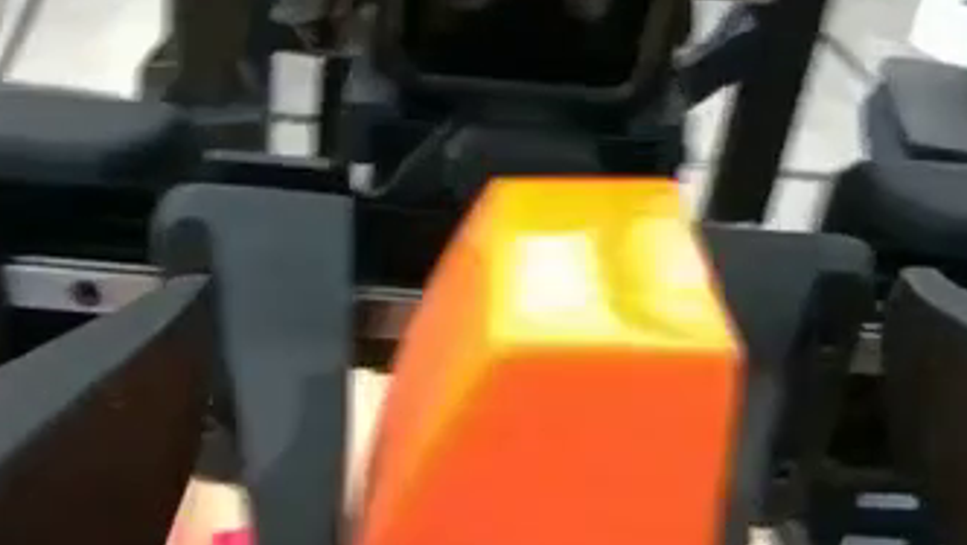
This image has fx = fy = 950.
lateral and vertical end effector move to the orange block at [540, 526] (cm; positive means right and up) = -0.3, -0.3
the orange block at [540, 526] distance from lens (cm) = 8.1
